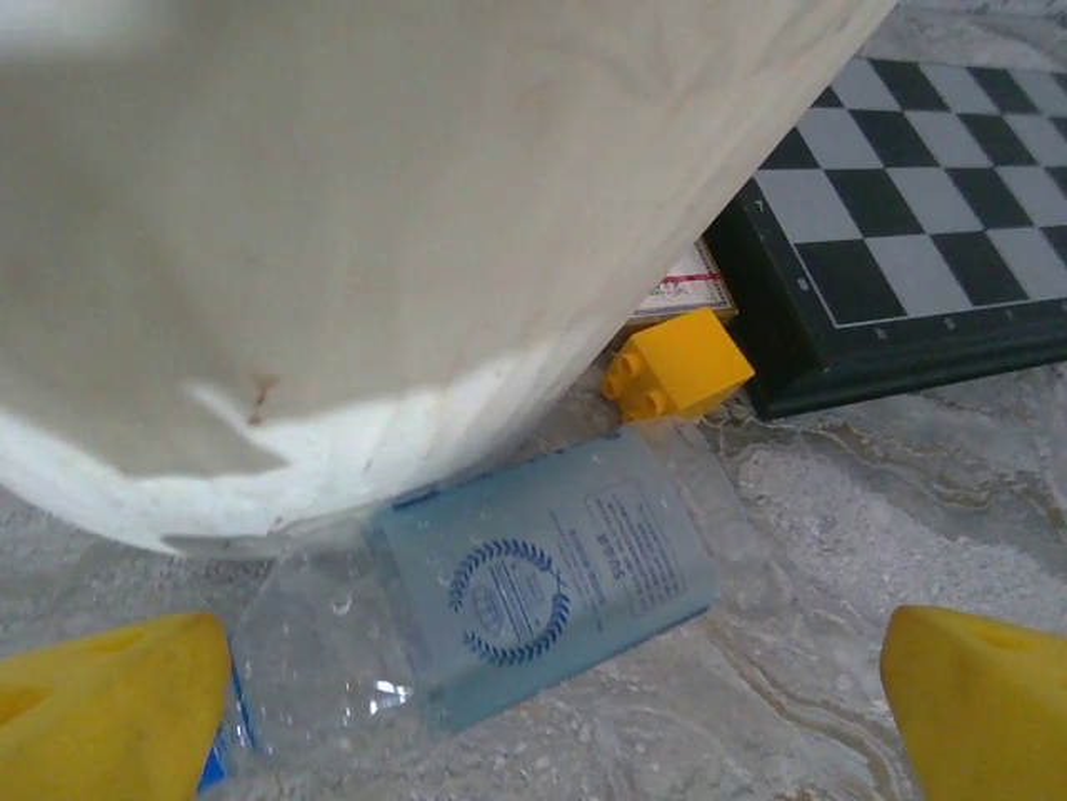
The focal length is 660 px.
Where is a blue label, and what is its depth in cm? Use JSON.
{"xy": [551, 583], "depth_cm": 15.6}
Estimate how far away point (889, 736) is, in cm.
22.3
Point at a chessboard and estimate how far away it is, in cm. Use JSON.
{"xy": [932, 252], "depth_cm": 28.8}
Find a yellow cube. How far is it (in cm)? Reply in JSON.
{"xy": [676, 364], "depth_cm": 23.0}
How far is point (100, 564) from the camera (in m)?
0.18
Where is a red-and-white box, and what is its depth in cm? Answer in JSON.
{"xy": [676, 297], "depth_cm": 26.2}
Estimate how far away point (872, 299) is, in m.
0.26
